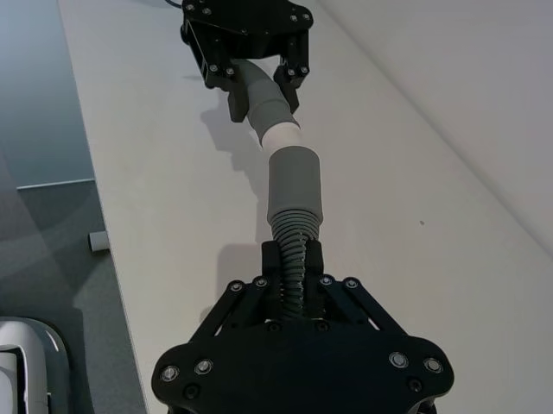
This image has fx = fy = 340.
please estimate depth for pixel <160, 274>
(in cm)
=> About 26.7 cm.
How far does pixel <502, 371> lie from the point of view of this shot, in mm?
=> Roughly 280 mm.
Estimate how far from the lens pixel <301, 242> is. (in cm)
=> Somewhere near 16.4 cm.
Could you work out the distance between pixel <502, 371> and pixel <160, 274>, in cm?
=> Roughly 29.2 cm.
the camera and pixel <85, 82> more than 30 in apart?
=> no
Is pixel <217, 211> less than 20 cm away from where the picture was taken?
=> no
